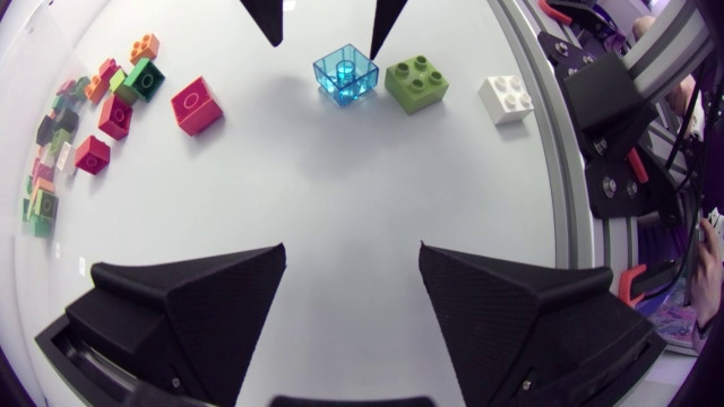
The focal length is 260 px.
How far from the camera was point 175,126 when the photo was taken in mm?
172

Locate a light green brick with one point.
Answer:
[417, 83]

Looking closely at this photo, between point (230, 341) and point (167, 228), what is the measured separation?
0.131 meters

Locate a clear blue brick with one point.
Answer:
(346, 75)

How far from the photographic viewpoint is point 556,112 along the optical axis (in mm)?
142

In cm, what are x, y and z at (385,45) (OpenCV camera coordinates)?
(2.8, -11.5, 18.9)

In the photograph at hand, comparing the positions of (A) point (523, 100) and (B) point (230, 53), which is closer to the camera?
(A) point (523, 100)

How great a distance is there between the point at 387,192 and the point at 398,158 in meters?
0.024

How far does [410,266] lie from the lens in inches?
5.57

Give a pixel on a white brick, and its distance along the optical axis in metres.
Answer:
[506,98], 0.149 metres

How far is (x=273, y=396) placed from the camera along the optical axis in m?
0.117

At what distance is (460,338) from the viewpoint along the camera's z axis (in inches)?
2.67

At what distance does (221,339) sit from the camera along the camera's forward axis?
0.056 metres

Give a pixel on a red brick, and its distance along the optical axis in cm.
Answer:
(195, 106), 15.3 cm

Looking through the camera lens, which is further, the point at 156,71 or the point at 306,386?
the point at 156,71

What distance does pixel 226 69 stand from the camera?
18.6 cm

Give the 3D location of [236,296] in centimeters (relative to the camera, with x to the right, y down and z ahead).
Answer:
(-3.5, 3.4, 6.7)

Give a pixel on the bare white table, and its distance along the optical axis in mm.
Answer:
[338, 180], 157 mm

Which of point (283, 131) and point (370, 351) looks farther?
point (283, 131)

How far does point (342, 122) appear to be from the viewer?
168 millimetres

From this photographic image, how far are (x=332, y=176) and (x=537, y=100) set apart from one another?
17.9 cm

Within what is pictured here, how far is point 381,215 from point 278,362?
0.370 ft
